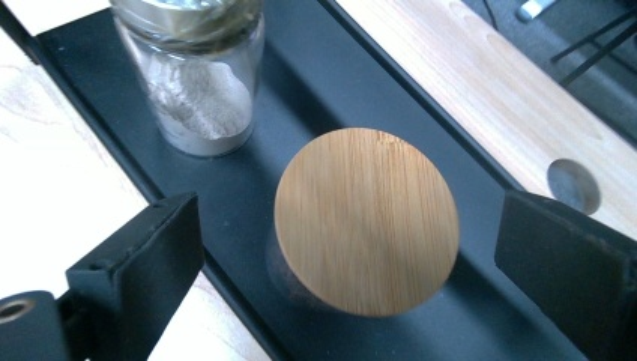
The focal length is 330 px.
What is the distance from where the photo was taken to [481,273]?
209 millimetres

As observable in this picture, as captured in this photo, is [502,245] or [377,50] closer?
[502,245]

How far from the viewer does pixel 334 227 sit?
11.0 cm

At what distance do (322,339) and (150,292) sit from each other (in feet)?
0.43

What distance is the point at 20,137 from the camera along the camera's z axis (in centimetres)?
19.5

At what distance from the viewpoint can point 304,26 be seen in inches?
10.03

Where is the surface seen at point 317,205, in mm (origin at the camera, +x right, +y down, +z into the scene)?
(0, 9, 112)

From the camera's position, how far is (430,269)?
112mm

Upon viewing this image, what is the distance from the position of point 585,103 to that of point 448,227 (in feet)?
4.92

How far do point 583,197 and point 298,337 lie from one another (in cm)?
27.1

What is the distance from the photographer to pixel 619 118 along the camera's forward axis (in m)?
1.23

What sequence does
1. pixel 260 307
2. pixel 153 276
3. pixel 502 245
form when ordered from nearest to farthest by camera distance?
1. pixel 153 276
2. pixel 502 245
3. pixel 260 307

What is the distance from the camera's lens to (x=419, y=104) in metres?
0.25

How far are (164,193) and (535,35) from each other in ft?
5.36

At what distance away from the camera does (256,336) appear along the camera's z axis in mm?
165

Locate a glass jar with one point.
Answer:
(196, 71)

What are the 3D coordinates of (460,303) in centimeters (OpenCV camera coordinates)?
(8.7, 7.5, 19.9)

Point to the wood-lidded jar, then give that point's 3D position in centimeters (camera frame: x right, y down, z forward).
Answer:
(368, 221), at (1.8, 1.4, 11.3)

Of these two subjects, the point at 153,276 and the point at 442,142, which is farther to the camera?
the point at 442,142
